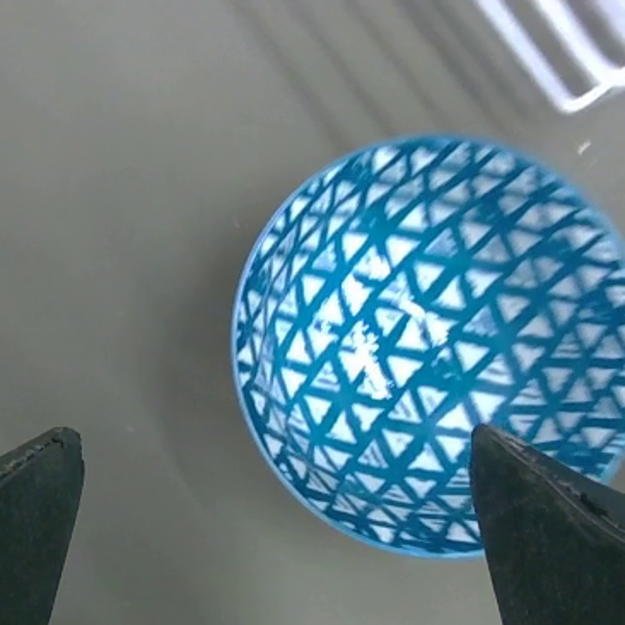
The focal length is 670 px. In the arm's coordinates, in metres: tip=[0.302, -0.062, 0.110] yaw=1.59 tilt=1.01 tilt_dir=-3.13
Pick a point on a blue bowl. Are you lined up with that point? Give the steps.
Blue bowl: pixel (436, 289)
Going straight down, the gripper lands at: (273, 445)
Gap right in the picture ≈ 0.056 m
Gap up in the picture ≈ 0.053 m
Picture right, in the arm's axes = (cos(yaw), sin(yaw)) = (cos(1.59), sin(1.59)) = (-0.019, 1.000)
Picture up, in the arm's axes = (-sin(yaw), cos(yaw)) = (-1.000, -0.019)
Move = gap right * picture right + gap up * picture up = 0.056 * (-0.019, 1.000) + 0.053 * (-1.000, -0.019) = (-0.054, 0.055) m
Target = tip + move = (0.302, -0.062) + (-0.054, 0.055) = (0.248, -0.007) m
Distance to move = sqrt((-0.054)^2 + 0.055^2) = 0.077 m
Lined up (within 0.02 m)? 0.077 >= 0.02, so no
